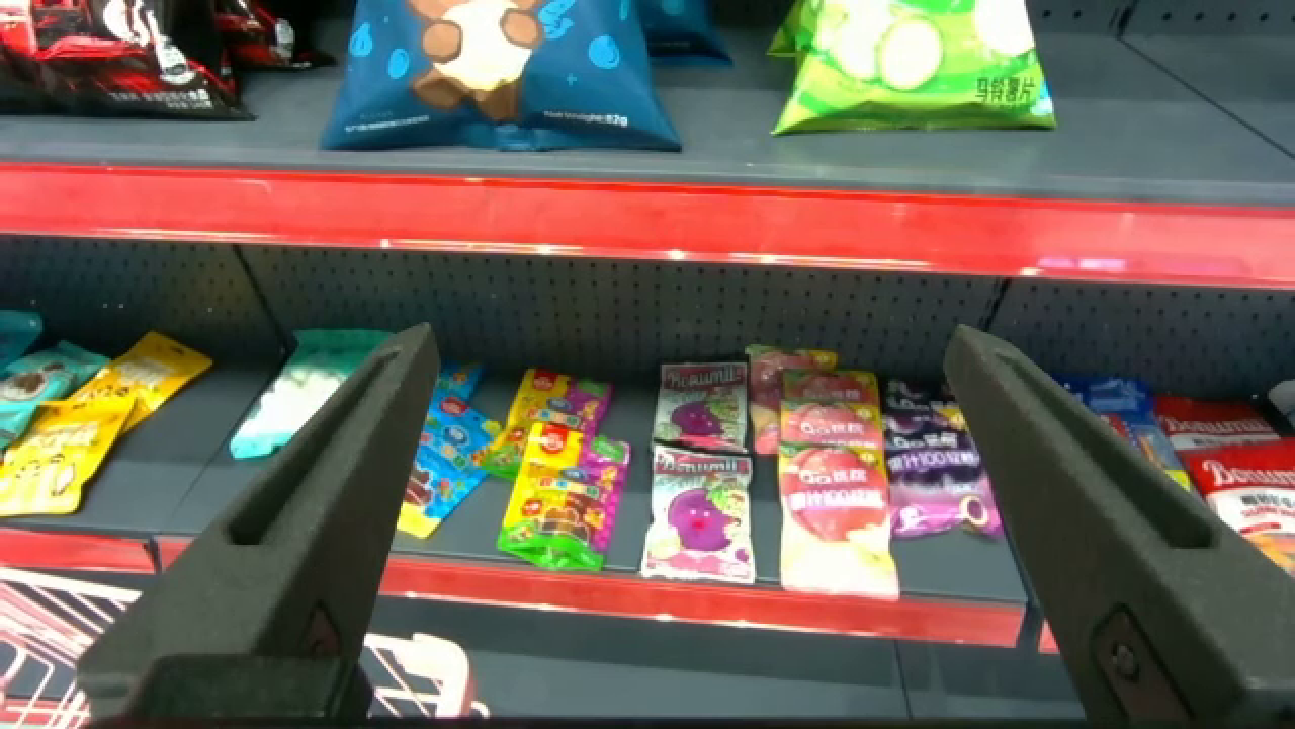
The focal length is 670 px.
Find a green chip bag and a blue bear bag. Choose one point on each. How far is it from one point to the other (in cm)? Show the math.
Green chip bag: pixel (911, 63), depth ≈ 38.7 cm
Blue bear bag: pixel (500, 73), depth ≈ 35.8 cm
Gap across the image ≈ 23.3 cm
Depth gap = 38.7 − 35.8 = 2.9 cm
Straight-line distance = √(gap across the image² + depth gap²) = √(23.3² + 2.9²) = 23.5 cm
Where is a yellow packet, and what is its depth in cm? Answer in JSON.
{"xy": [55, 454], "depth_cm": 82.0}
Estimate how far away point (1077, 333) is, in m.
0.791
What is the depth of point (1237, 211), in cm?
34.6
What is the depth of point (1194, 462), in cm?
70.7
